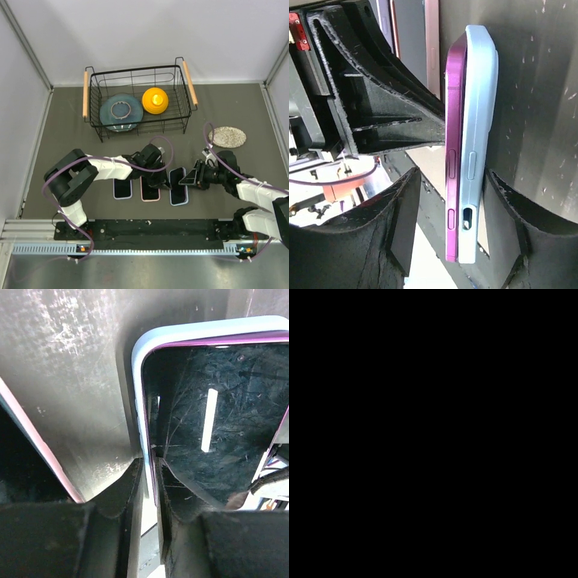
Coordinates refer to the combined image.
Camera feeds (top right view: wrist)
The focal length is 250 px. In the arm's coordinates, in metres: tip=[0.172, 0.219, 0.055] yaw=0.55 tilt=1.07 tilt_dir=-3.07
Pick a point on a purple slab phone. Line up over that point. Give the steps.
Purple slab phone: at (453, 142)
Where the gripper would land: (508, 152)
Gap right in the picture ≈ 0.011 m, ignoring height (the point only appears left of the landing spot because of the viewpoint)
Gap up in the picture ≈ 0.026 m
Picture right, in the arm's axes = (cos(yaw), sin(yaw)) = (cos(0.55), sin(0.55)) = (0.853, 0.523)
Picture up, in the arm's axes = (-sin(yaw), cos(yaw)) = (-0.523, 0.853)
Move = gap right × picture right + gap up × picture up = 0.011 × (0.853, 0.523) + 0.026 × (-0.523, 0.853) = (-0.004, 0.028) m
Goal = tip + move = (0.172, 0.219) + (-0.004, 0.028) = (0.168, 0.247) m
Length of the move = √((-0.004)² + 0.028²) = 0.028 m
Already lined up (within 0.02 m)? 0.028 ≥ 0.02, so no
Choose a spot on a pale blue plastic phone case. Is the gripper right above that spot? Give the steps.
Pale blue plastic phone case: at (477, 110)
Where the gripper would land: (508, 152)
Gap right in the picture ≈ 0.022 m, ignoring height (the point only appears left of the landing spot because of the viewpoint)
Gap up in the picture ≈ 0.045 m
Picture right, in the arm's axes = (cos(yaw), sin(yaw)) = (cos(0.55), sin(0.55)) = (0.853, 0.523)
Picture up, in the arm's axes = (-sin(yaw), cos(yaw)) = (-0.523, 0.853)
Move = gap right × picture right + gap up × picture up = 0.022 × (0.853, 0.523) + 0.045 × (-0.523, 0.853) = (-0.005, 0.050) m
Goal = tip + move = (0.172, 0.219) + (-0.005, 0.050) = (0.167, 0.269) m
Length of the move = √((-0.005)² + 0.050²) = 0.050 m
Lined up (within 0.02 m)? 0.050 ≥ 0.02, so no
